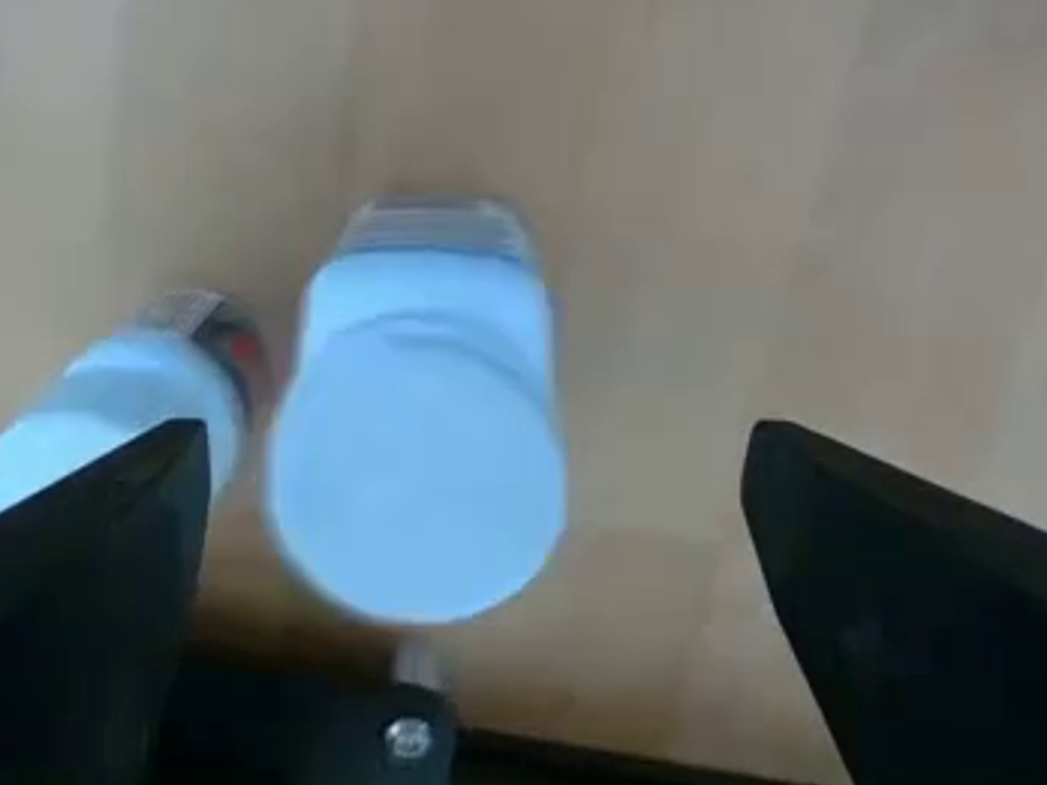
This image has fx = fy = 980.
The picture puts the white cap at (419, 494) at a depth of 12.5 cm.
Side to side, the width of the white cap at (419, 494) is about 3.7 cm.
